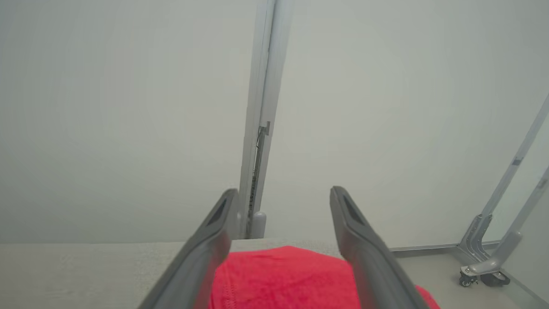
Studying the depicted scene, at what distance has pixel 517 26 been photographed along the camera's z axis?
0.631m

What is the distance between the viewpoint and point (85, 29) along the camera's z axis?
1.509 ft

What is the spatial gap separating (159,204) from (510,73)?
3.634ft

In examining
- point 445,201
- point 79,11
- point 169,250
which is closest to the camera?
point 169,250

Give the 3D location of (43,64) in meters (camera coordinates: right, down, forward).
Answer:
(-0.460, -0.179, 0.462)

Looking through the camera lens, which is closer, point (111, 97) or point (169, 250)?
point (169, 250)

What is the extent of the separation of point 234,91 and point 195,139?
15.1 centimetres

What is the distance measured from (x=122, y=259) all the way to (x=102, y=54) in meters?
0.419

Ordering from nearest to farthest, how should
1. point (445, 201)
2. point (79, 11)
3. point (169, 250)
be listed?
point (169, 250) < point (79, 11) < point (445, 201)

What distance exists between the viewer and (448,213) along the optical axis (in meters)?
0.839

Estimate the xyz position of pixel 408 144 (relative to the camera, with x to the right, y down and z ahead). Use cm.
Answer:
(41.7, -3.2, 69.8)

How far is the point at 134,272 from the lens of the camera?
0.263m

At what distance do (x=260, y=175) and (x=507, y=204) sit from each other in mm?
942

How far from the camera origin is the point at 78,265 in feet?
0.875

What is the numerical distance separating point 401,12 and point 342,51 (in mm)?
173

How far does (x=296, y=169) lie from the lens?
655mm

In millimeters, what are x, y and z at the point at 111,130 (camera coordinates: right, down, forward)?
(-366, -52, 524)

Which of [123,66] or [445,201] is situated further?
[445,201]

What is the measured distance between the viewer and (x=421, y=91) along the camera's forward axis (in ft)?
2.131

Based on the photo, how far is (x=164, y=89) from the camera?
52.4 centimetres

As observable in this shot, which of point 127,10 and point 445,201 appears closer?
point 127,10

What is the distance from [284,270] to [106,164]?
52.9cm

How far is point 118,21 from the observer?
469 millimetres
